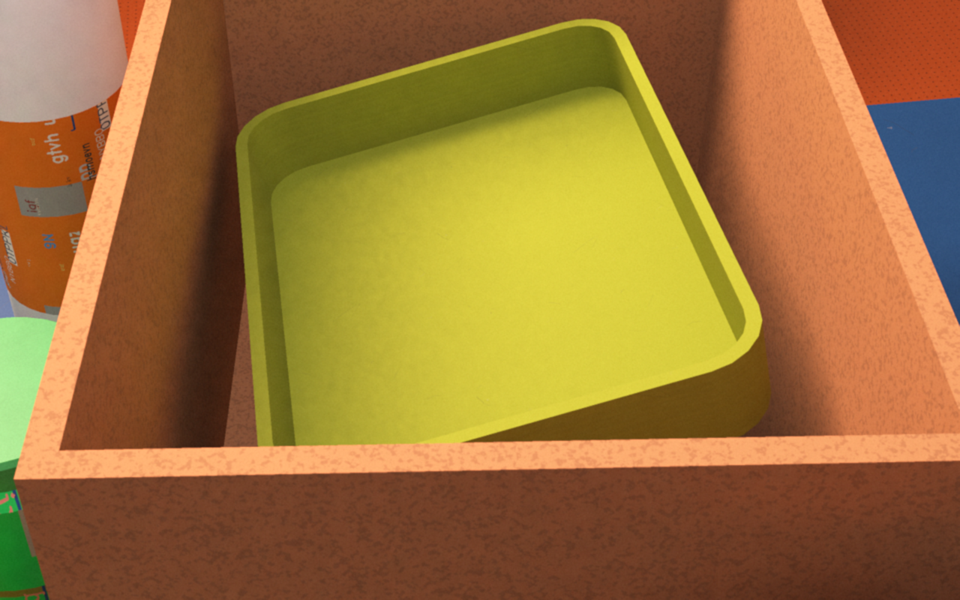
Give the depth of the spot at pixel <136, 106> relative to the camera. (Unit: millimeters) A rough figure will do.
=> 501 mm
The tray at pixel <491, 258> — depth in millimeters? A rough figure will do.
=> 621 mm
Camera distance of the spot at pixel <251, 109> in millimeters? A rough figure will do.
=> 739 mm
What distance is there between the tray at pixel <491, 258> and the spot at pixel <136, 106> in millimeters? A rough figure will do.
=> 179 mm
What is the distance between the camera and the spot at pixel <457, 256> in millimeters? A rough figure will do.
=> 626 mm
At what distance from the camera does the spot at pixel <827, 62> appear in millimeters? A rough figure will do.
=> 527 mm
distance camera the spot at pixel <171, 444>
(Unit: millimeters) A rough figure will do.
=> 541 mm
From the camera, how far is the spot at pixel <799, 4> in millimeters? A rough figure will do.
=> 558 mm
